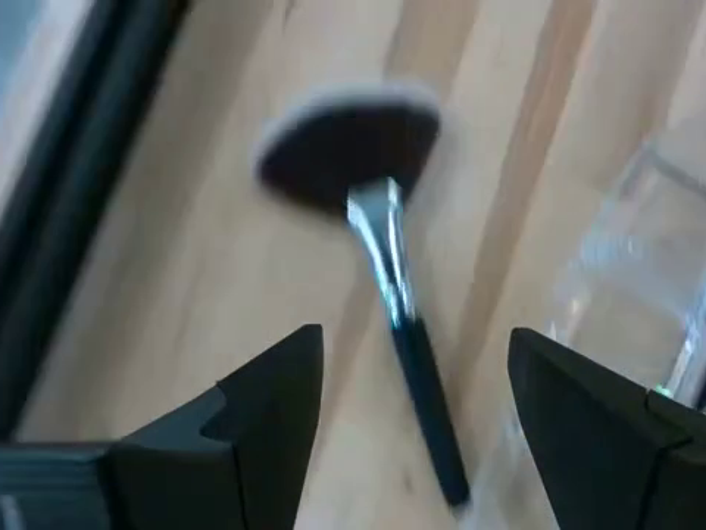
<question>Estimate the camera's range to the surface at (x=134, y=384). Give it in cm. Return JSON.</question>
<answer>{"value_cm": 16.2}</answer>
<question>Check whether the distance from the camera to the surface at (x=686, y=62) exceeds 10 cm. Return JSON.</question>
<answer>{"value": true}</answer>
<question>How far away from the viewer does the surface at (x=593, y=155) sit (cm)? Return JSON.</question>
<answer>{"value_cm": 17.8}</answer>
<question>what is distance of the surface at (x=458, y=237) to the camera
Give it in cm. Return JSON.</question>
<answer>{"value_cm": 17.2}</answer>
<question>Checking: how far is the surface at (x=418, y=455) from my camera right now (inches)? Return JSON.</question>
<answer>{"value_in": 6.6}</answer>
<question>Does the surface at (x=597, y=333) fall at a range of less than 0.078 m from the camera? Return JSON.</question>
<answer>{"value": false}</answer>
